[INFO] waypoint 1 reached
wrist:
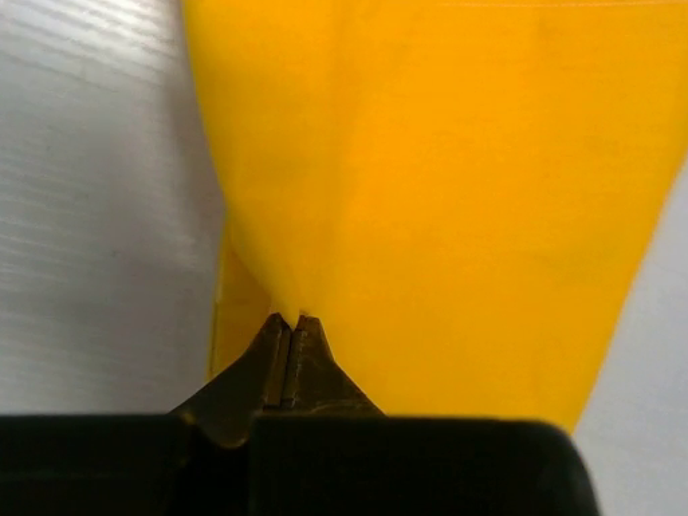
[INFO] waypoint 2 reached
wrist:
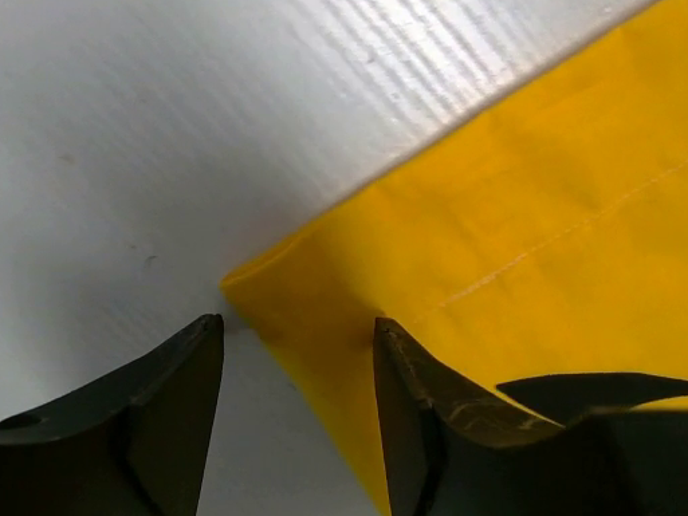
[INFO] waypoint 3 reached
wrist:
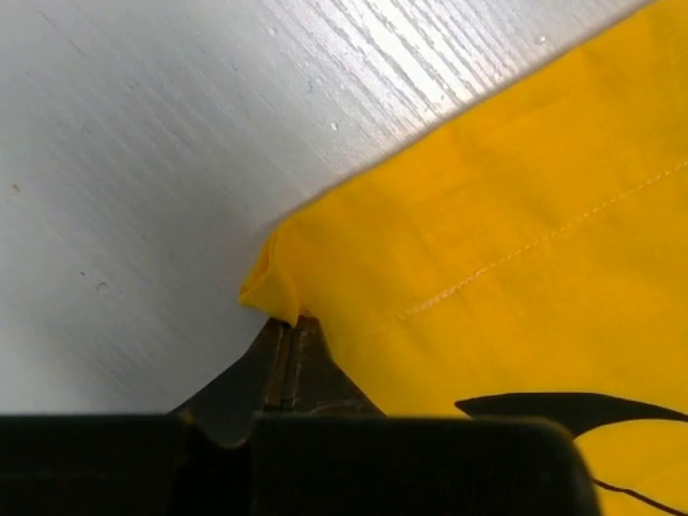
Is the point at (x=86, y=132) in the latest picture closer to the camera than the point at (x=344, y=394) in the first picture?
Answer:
No
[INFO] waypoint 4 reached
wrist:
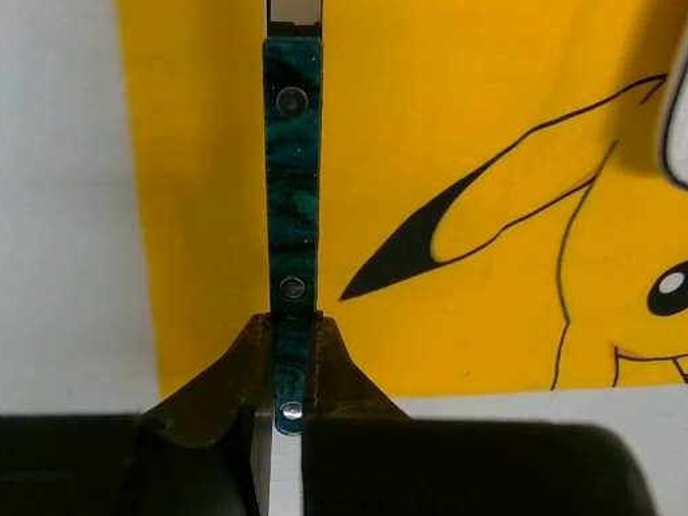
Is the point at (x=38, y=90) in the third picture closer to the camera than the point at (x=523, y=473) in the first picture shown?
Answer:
No
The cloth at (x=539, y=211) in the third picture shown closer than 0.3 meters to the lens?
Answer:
Yes
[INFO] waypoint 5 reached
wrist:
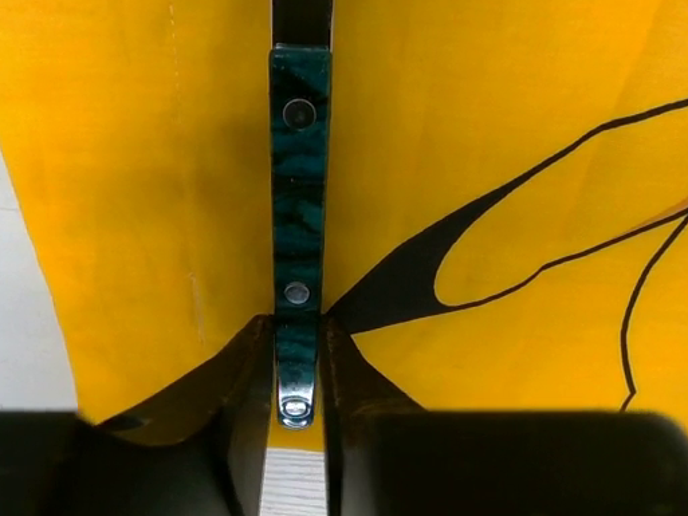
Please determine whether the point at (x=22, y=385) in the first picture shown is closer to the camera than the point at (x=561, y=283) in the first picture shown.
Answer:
Yes
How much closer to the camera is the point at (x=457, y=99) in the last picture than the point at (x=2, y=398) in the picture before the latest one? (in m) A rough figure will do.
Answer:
0.10 meters
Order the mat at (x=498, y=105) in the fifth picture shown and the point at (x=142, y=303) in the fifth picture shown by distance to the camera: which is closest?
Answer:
The mat at (x=498, y=105) in the fifth picture shown
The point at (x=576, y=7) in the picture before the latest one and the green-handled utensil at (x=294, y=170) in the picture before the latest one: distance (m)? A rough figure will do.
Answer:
Approximately 0.11 meters
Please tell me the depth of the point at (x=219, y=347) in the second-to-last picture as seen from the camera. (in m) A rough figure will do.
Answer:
Approximately 0.21 meters
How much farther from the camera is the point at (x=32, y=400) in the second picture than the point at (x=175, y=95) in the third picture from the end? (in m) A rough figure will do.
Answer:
0.02 meters
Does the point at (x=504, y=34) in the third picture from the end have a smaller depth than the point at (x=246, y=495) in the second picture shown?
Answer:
Yes
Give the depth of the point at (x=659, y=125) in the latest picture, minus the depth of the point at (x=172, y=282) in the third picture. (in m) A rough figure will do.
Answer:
-0.03 meters
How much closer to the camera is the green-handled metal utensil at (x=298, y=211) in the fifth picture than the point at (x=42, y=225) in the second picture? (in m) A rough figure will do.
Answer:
0.02 meters
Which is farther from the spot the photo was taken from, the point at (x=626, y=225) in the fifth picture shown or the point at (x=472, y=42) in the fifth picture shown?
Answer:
The point at (x=626, y=225) in the fifth picture shown
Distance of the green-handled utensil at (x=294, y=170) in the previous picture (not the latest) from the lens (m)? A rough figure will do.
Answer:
Approximately 0.11 meters
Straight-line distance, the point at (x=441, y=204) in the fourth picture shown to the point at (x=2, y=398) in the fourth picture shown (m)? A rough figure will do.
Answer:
Approximately 0.20 meters
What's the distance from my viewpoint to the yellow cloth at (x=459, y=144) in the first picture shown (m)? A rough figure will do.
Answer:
Approximately 0.18 meters
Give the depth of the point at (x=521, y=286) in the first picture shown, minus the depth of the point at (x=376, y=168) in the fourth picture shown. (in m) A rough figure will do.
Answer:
0.03 meters
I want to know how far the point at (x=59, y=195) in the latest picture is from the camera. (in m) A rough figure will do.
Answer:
Approximately 0.13 meters
